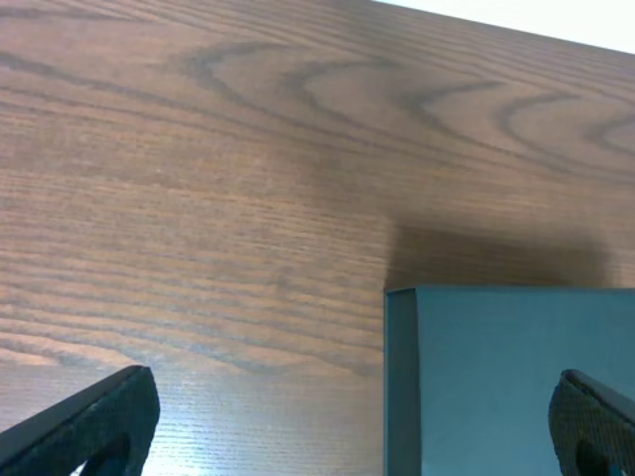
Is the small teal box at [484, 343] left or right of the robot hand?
right
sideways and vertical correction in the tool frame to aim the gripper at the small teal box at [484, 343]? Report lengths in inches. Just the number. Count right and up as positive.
[3.5, -4.6]
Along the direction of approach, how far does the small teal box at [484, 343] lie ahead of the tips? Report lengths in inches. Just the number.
6.2
